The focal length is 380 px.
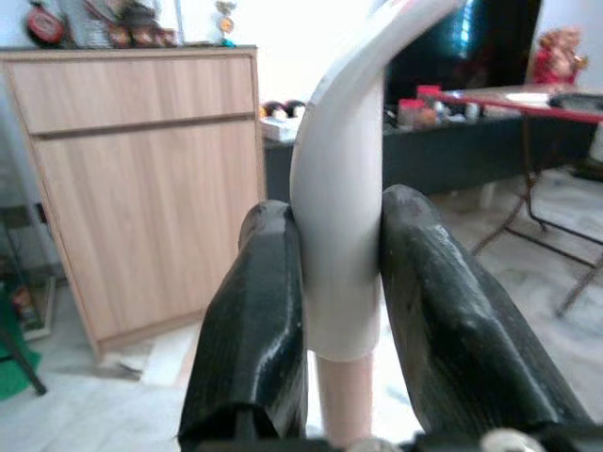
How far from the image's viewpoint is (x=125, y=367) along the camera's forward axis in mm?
1075

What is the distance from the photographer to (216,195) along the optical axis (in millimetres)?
1072

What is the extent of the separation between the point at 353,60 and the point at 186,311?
1.214m

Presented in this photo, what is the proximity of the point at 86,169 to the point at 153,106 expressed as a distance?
0.217m

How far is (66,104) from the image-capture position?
0.843m

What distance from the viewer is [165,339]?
1176 millimetres

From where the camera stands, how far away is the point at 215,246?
113.3 centimetres

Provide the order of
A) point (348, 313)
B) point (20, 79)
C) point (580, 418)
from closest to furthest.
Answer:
point (580, 418), point (348, 313), point (20, 79)

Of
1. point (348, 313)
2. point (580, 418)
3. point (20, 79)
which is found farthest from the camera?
point (20, 79)

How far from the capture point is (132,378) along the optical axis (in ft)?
3.417

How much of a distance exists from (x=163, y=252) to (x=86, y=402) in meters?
0.419

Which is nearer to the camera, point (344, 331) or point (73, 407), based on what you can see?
point (344, 331)

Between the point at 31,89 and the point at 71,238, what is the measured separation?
1.154ft

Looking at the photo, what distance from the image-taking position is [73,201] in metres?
0.919

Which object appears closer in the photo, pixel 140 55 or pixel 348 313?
pixel 348 313

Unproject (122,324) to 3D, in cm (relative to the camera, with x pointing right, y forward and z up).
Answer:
(-51.9, 109.6, -29.8)

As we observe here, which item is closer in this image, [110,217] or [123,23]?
[110,217]

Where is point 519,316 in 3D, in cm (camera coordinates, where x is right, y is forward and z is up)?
(4.1, 7.2, -1.8)

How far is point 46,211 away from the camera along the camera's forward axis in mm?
884

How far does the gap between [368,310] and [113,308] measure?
112.8 centimetres

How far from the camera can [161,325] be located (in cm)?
119.6

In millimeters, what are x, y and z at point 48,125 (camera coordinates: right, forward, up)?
(-564, 846, 213)

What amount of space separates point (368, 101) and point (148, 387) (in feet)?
3.712
